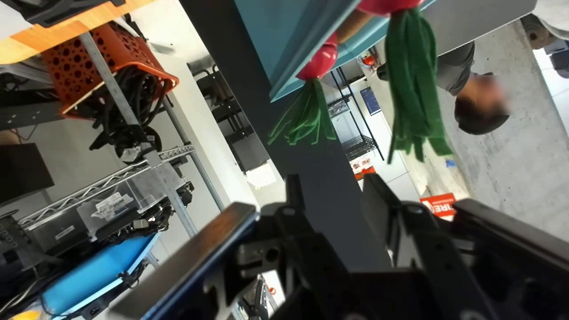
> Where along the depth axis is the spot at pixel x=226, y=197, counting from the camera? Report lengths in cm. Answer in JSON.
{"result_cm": 187.2}
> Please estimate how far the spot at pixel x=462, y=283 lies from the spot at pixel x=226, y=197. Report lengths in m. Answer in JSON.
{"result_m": 1.841}
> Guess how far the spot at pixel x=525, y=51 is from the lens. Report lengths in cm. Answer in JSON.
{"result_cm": 190.6}
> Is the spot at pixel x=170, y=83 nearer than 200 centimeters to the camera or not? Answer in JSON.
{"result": true}
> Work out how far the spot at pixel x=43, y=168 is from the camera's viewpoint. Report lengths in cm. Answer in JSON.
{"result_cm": 119.3}
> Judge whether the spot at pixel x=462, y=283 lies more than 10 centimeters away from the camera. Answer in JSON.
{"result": false}
